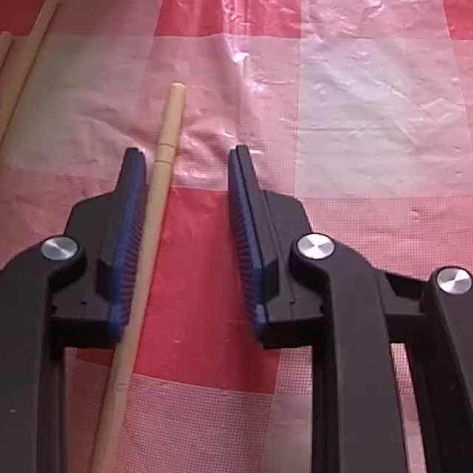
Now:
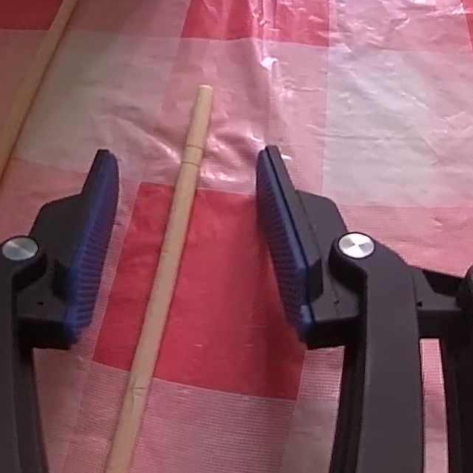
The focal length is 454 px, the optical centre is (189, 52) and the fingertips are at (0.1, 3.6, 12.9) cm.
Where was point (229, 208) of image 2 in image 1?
[202, 205]
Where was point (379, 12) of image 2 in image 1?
[353, 0]
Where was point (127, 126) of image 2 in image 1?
[103, 127]
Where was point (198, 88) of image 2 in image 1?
[170, 86]
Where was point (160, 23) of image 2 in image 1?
[134, 23]
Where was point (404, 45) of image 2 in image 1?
[378, 33]
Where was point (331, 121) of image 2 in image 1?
[304, 114]
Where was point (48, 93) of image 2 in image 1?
[28, 97]
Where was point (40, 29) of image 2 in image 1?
[20, 35]
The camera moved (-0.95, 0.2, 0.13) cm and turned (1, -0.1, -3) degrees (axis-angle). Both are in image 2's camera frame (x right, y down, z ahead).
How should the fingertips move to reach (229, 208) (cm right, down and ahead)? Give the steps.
In image 1: (202, 205)
Lens distortion: small
Corrected for the turn = (202, 205) rotated by (-1, 0.1, 3) degrees = (195, 214)
Disparity in x = 195 − 229 = -34 px
Pixels from centre = 195 − 189 = 6 px
Depth = (focal length × move right − pixels from centre × move ahead) ÷ disparity = (454 × (-0.95) − 6 × 0.13) ÷ (-34) = (-431.3 − 0.78) ÷ (-34) = -432.08 ÷ (-34) = 12.7 cm
Right of the camera ≈ 1.2 cm
Down from the camera ≈ 4.5 cm
Offset = (right, down, depth) − fingertips = (1.2, 4.5, 12.7) − (0.1, 3.6, 12.9) = (1.1, 0.9, -0.2) cm
Is that point where the fingertips would close? yes
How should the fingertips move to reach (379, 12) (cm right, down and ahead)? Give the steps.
In image 1: (353, 0)
Lens distortion: too large to triangulate
Depth ≈ 16.0 cm
Right of the camera ≈ 7.2 cm
Down from the camera ≈ -1.5 cm
Offset = (right, down, depth) − fingertips = (7.2, -1.5, 16.0) − (0.1, 3.6, 12.9) = (7.1, -5.1, 3.1) cm
Is that point where the fingertips would close? no
